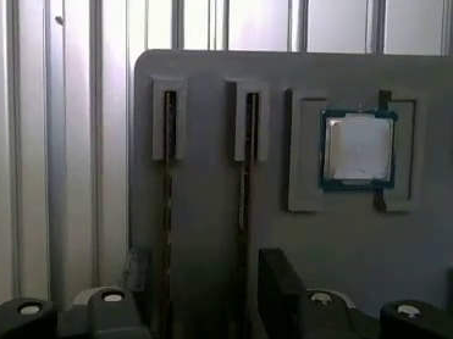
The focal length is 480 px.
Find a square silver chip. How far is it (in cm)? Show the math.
Position in the image: (358, 138)
Opposite edges: (356, 185), (360, 114)
Span in pixels = sqrt((360 - 356)**2 + (185 - 114)**2) = 71 px
Actual span ~ 3.3 cm
Distance = focal length * actual span / span in pixels = 480 * 3.3 / 71 = 22.3 cm
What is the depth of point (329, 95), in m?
0.23
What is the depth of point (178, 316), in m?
0.24
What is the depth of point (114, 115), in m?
0.24
